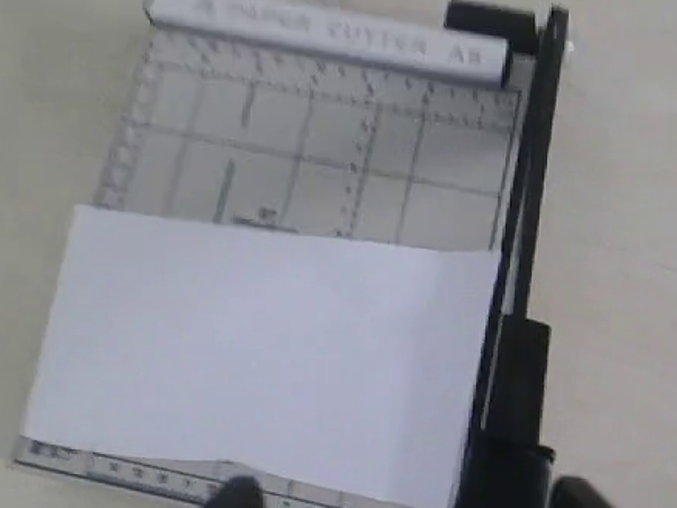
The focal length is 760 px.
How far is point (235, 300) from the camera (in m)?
0.318
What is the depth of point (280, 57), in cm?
34.5
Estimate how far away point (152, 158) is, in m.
0.336
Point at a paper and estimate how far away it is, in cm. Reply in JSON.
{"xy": [312, 360], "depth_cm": 31.0}
